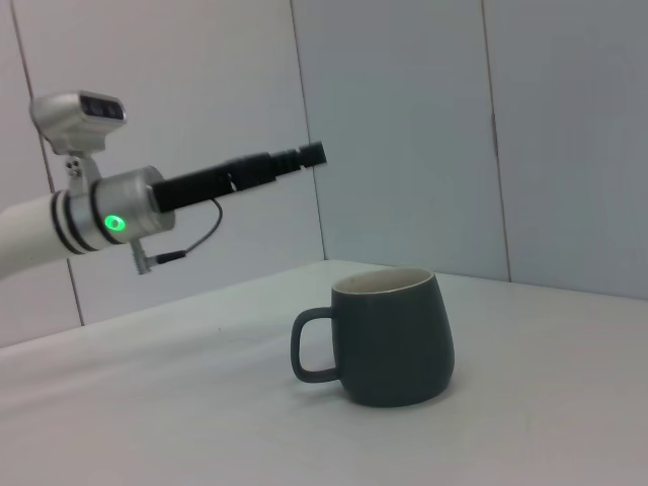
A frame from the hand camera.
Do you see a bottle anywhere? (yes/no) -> no
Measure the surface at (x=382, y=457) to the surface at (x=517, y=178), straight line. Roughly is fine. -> 0.42 m
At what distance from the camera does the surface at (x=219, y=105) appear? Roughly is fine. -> 0.93 m
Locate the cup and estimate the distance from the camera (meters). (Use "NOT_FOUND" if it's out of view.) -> (x=390, y=340), 0.46 m
